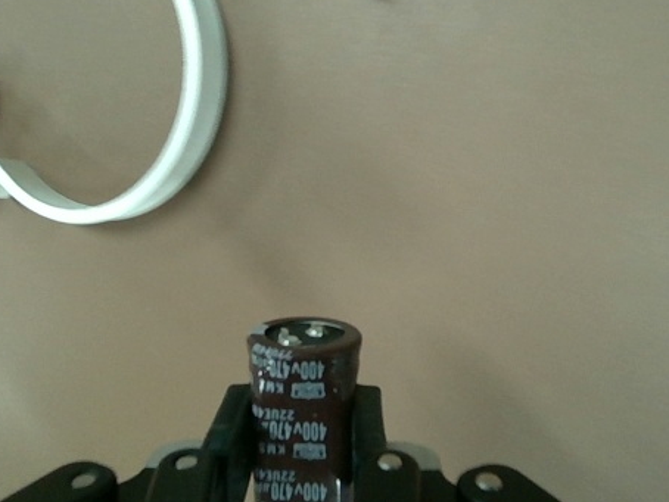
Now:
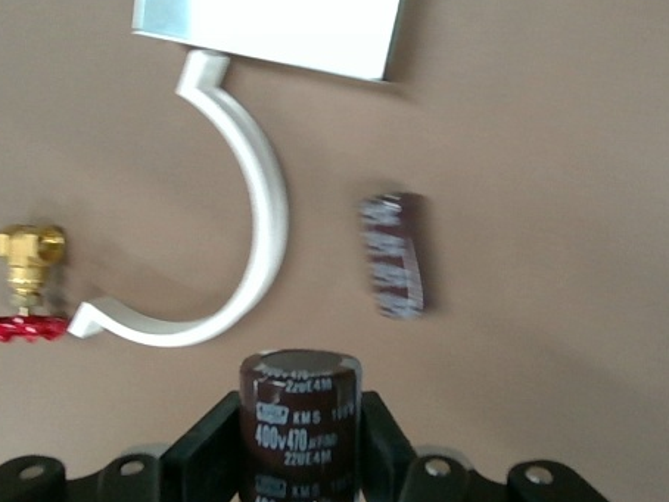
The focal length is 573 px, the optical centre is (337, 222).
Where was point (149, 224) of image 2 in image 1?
[81, 89]
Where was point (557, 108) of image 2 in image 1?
[543, 32]
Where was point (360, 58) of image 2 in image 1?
out of view
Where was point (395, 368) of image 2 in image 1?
[302, 302]
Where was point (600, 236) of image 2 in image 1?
[560, 192]
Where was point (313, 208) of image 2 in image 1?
[253, 101]
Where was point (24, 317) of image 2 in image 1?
out of view
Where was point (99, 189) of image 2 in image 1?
[38, 40]
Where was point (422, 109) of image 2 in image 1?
[393, 8]
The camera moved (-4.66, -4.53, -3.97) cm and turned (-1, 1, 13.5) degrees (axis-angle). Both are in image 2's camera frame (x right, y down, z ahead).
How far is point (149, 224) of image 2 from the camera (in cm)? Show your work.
In image 1: (81, 89)
Lens distortion: small
With the camera's turn undone = (81, 89) rotated by (1, -1, -13.5) degrees = (43, 143)
Disparity in x = 43 - 149 = -106 px
Pixels from centre = 43 - 337 = -294 px
Depth = (focal length * move right - pixels from centre * move ahead) / disparity = (573 * (-4.66) - (-294) * (-3.97)) / (-106) = (-2670.18 - 1167.18) / (-106) = -3837.36 / (-106) = 36.2 cm
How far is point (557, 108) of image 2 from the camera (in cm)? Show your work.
In image 1: (543, 32)
Lens distortion: small
With the camera's turn undone = (543, 32) rotated by (1, -1, -13.5) degrees = (482, -20)
Disparity in y = -20 - 108 = -128 px
Pixels from centre = -20 - 222 = -242 px
Depth = (focal length * move down - pixels from centre * move ahead) / disparity = (573 * (-4.53) - (-242) * (-3.97)) / (-128) = (-2595.69 - 960.74) / (-128) = -3556.43 / (-128) = 27.8 cm
